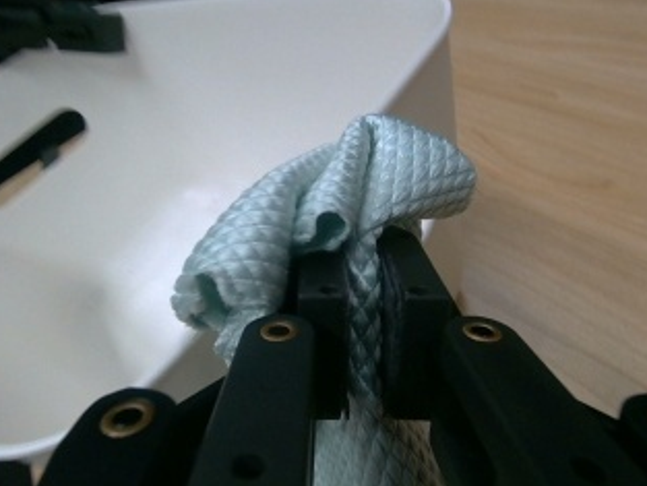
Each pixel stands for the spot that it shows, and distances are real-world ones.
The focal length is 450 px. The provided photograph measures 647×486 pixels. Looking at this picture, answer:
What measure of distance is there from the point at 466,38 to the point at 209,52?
0.26m

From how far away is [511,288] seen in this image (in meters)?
0.24

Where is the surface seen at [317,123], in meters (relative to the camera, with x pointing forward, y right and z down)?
(0.253, -0.004, -0.067)

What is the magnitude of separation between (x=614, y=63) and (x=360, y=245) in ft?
1.10

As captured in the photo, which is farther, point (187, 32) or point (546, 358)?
point (187, 32)

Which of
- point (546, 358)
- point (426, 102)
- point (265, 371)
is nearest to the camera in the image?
point (265, 371)

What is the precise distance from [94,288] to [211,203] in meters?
0.10

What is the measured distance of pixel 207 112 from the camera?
301 mm

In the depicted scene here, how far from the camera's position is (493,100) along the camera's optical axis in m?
0.34

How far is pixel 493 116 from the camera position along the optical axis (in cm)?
32.8

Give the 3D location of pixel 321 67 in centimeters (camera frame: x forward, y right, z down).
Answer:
(22.4, -0.1, -8.8)

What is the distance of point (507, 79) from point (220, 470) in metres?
0.37

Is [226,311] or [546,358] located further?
[546,358]

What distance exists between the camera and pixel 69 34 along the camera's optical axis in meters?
0.26

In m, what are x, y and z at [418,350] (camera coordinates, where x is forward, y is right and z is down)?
(0.076, 0.016, 0.018)

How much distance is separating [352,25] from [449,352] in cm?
16.6

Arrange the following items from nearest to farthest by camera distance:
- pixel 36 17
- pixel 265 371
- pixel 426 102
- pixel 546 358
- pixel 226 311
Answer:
1. pixel 265 371
2. pixel 226 311
3. pixel 426 102
4. pixel 546 358
5. pixel 36 17

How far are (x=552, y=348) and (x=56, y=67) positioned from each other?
1.062 feet

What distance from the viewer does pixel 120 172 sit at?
0.33m

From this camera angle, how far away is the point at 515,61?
365mm

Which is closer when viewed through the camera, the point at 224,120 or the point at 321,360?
the point at 321,360

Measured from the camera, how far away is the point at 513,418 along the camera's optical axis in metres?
0.05

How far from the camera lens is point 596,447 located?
49mm
